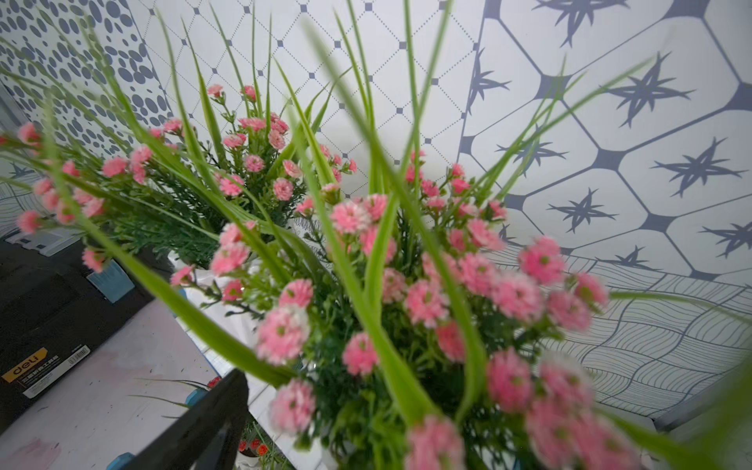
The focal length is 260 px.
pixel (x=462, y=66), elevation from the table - 44.7 cm
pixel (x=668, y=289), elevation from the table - 24.7 cm
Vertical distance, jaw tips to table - 38.6 cm
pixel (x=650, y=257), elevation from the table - 28.5 cm
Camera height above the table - 48.5 cm
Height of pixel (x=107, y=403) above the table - 0.0 cm
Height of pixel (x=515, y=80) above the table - 43.8 cm
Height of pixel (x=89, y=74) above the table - 41.1 cm
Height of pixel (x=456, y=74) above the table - 44.0 cm
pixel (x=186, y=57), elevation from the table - 44.0 cm
